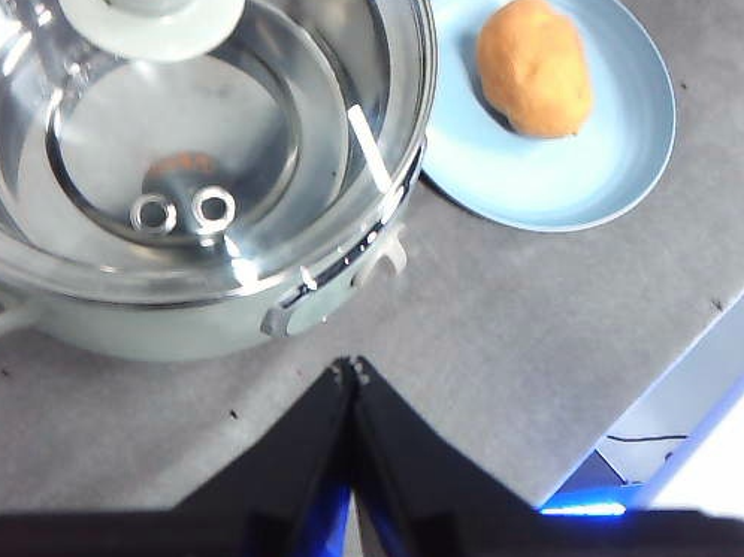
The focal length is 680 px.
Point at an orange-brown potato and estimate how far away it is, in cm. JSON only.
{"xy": [534, 66], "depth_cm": 41.9}
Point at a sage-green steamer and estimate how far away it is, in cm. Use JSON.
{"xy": [145, 327], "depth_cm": 28.2}
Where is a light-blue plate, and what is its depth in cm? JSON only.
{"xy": [563, 190], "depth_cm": 45.1}
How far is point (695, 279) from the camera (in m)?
0.451
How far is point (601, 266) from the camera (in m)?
0.445
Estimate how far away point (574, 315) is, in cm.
43.2
